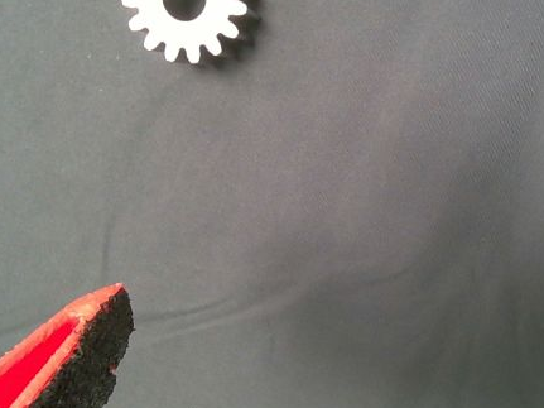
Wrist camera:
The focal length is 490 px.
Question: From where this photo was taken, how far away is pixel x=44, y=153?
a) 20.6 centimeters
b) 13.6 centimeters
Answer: a)

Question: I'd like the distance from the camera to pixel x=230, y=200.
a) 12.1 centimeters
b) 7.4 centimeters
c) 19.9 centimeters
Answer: c)

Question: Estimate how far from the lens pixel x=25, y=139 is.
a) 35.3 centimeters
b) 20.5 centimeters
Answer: b)

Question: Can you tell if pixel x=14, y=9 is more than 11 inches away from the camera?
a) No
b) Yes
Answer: a)

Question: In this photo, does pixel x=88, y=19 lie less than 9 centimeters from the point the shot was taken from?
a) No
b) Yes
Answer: a)

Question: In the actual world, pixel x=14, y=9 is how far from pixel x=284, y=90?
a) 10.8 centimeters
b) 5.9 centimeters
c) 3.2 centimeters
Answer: a)

